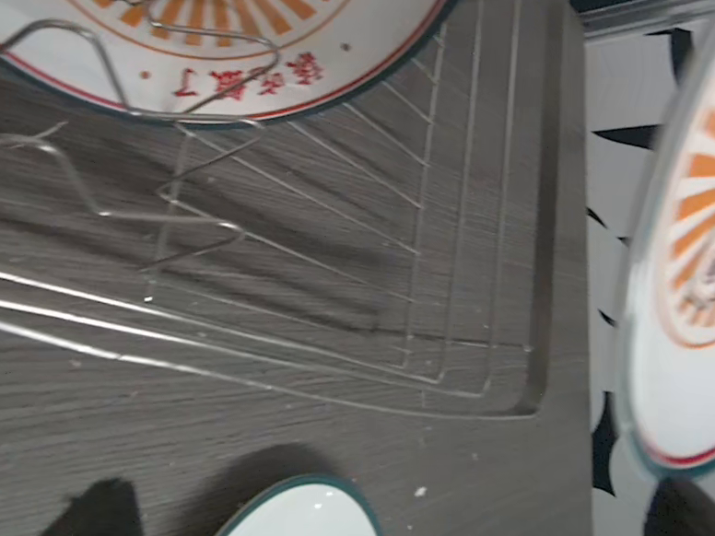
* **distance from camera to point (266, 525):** 322 mm
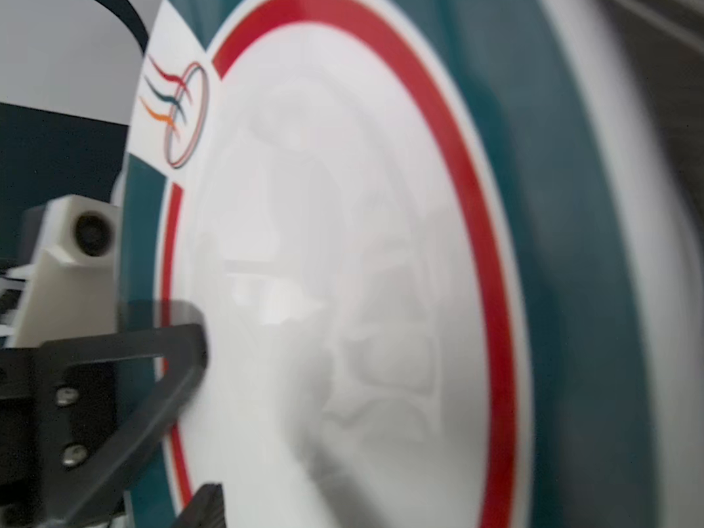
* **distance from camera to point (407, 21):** 71 mm
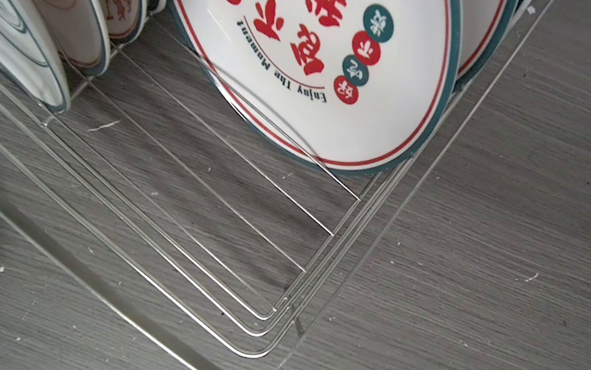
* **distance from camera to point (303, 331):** 275 mm
